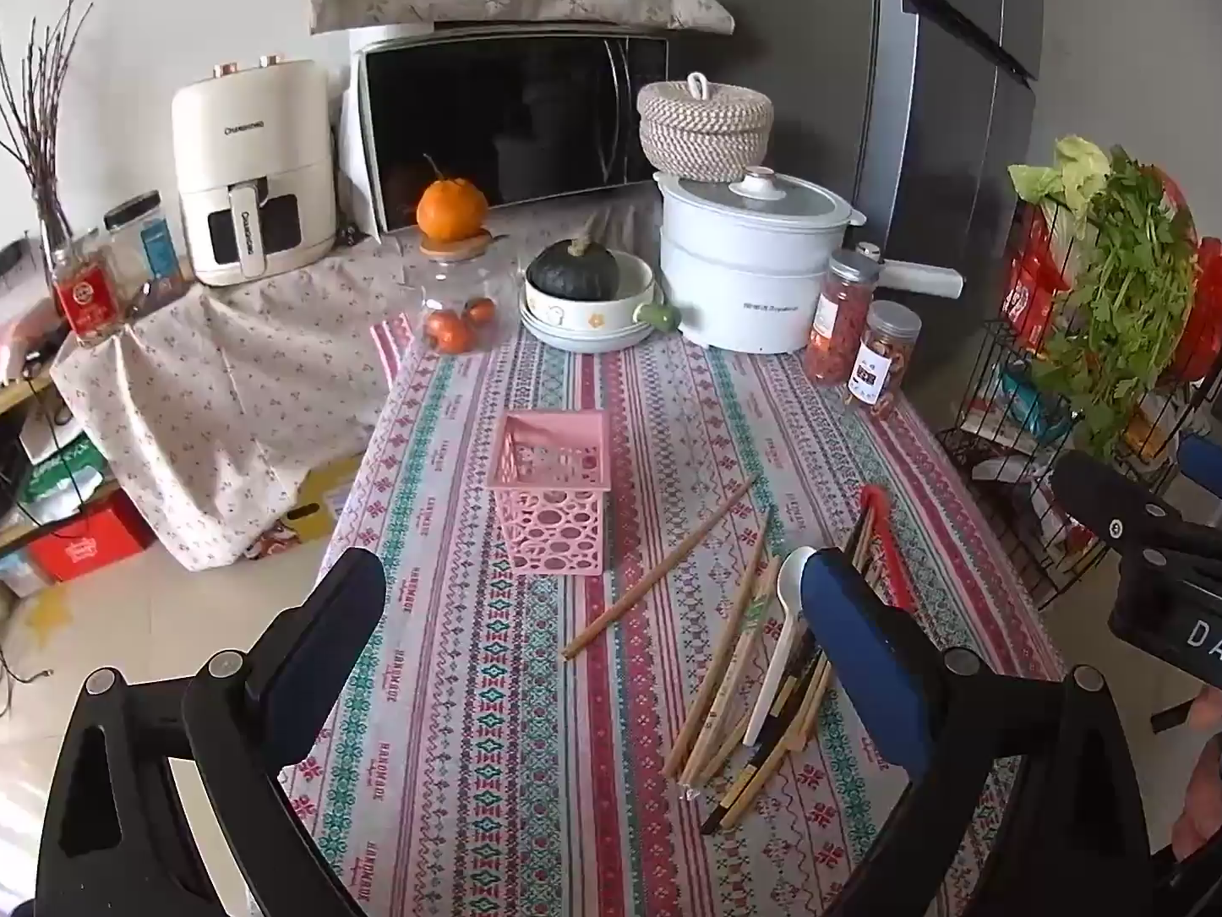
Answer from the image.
(1) Width across the pink basket at pixel (562, 521), please. Measure in mm.
Solution: 74mm
(2) Please tell me the depth of the white appliance at pixel (253, 131) as seen from the camera. Measure in mm.
Solution: 479mm
(3) What length does the pink basket at pixel (562, 521) have? Measure in mm.
Solution: 120mm
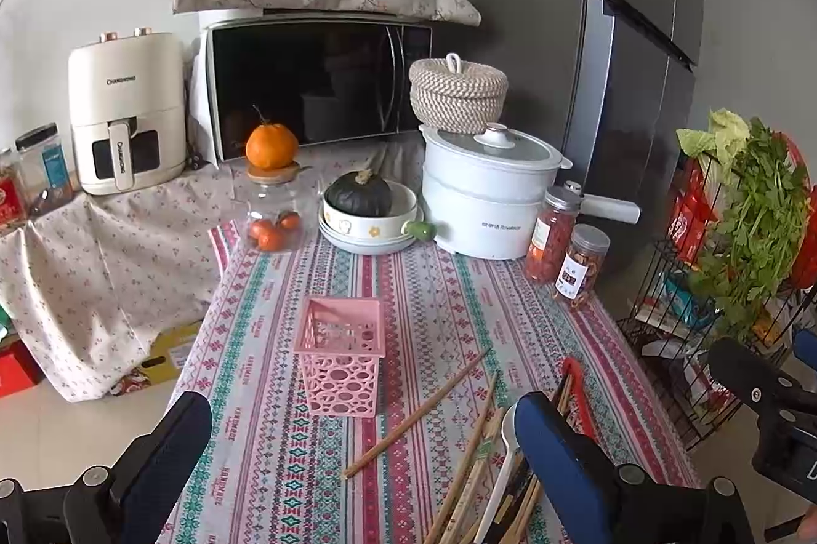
(4) Please tell me the depth of the microwave at pixel (323, 74) as seen from the camera. Measure in mm.
Solution: 622mm
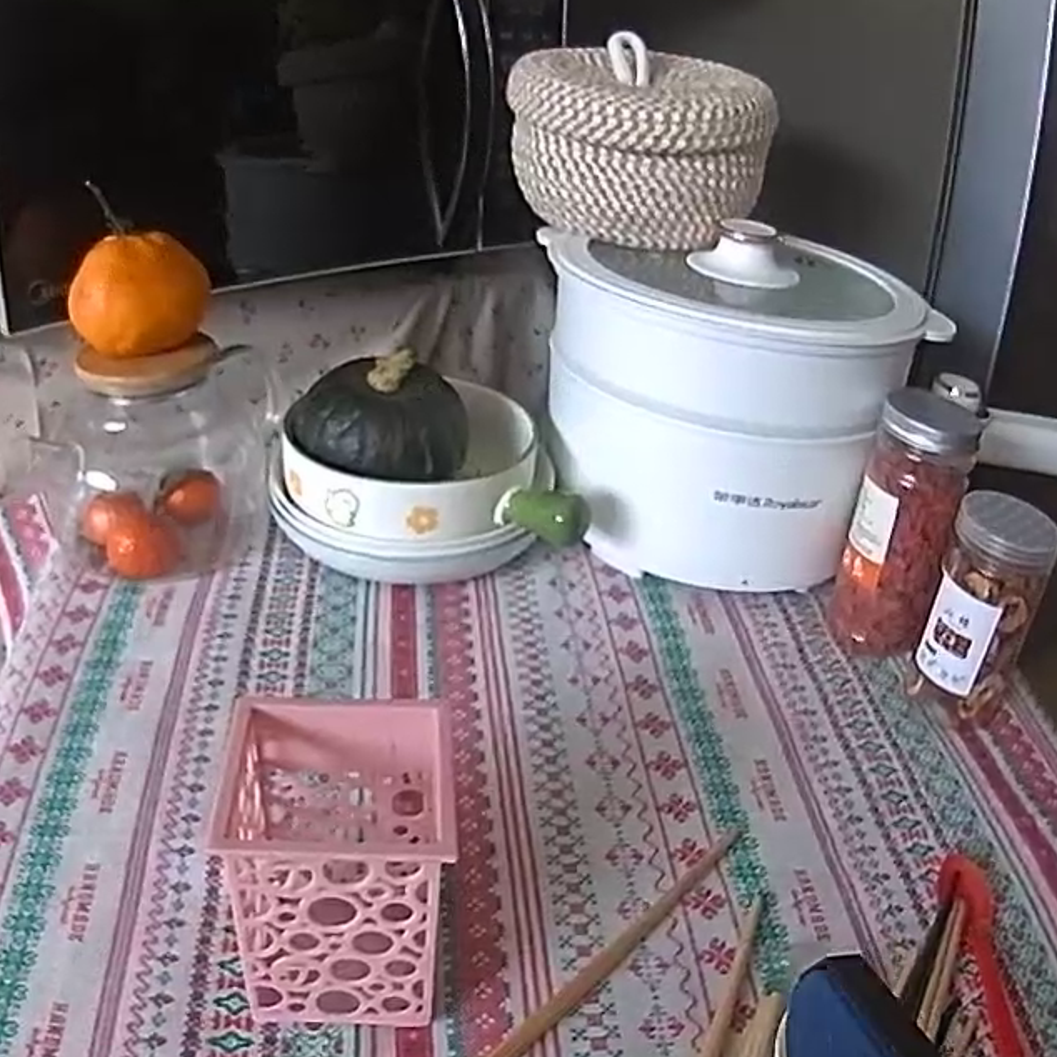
(5) Please tell me the depth of the pink basket at pixel (334, 909) as seen from the camera. Measure in mm.
Solution: 336mm
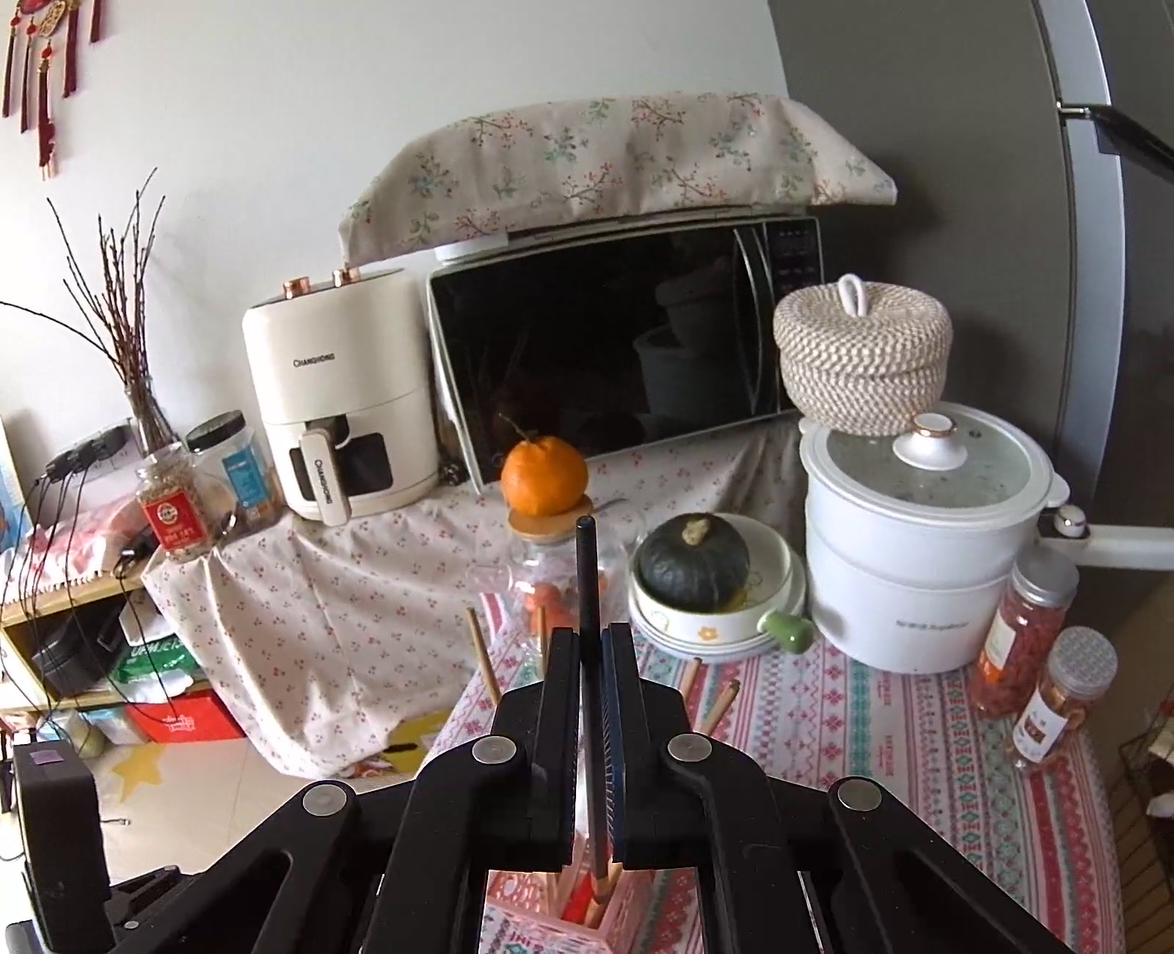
(6) Please tell me the depth of the white Royalstar pot at pixel (919, 521) as seen from the camera. Measure in mm.
Solution: 333mm
